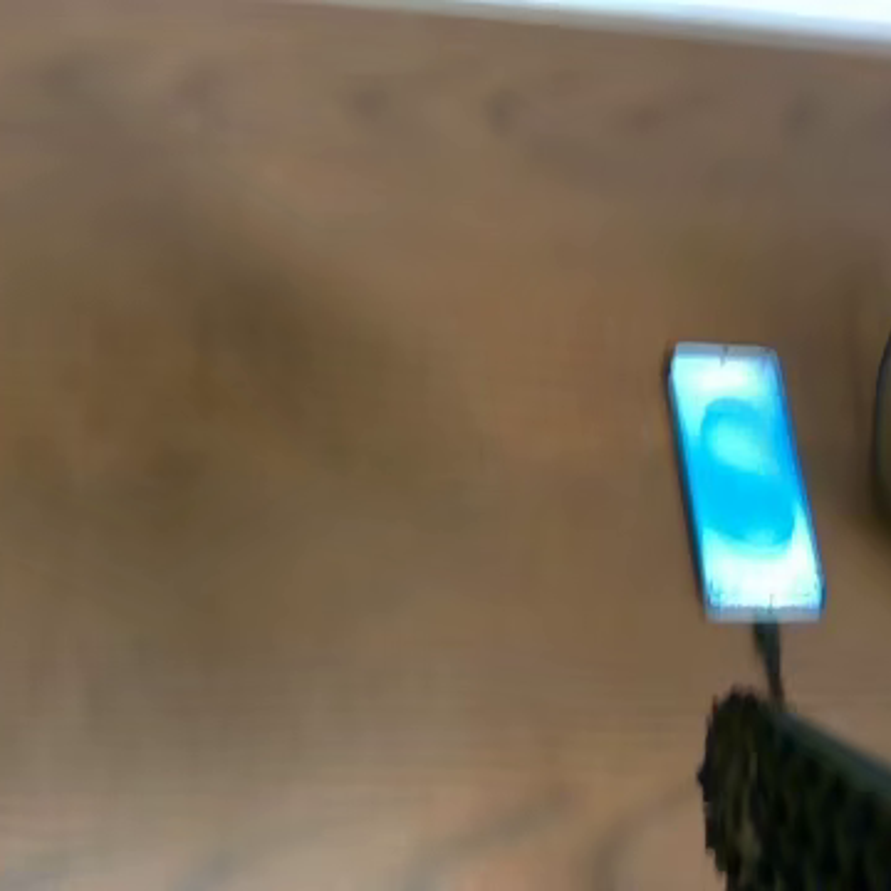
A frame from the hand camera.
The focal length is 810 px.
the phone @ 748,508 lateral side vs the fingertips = right
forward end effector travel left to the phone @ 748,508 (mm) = 336
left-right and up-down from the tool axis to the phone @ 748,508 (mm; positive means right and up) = [247, -168]
